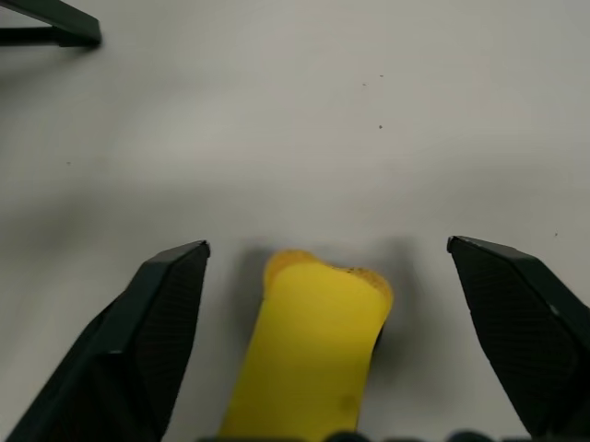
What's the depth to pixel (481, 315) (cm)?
Around 8.7cm

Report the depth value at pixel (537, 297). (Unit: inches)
Around 2.7in

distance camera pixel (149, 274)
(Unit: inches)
Around 2.9in

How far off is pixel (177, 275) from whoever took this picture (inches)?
Around 3.1in

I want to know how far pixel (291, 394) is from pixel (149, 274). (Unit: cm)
Around 4.7cm

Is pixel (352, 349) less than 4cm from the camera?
No

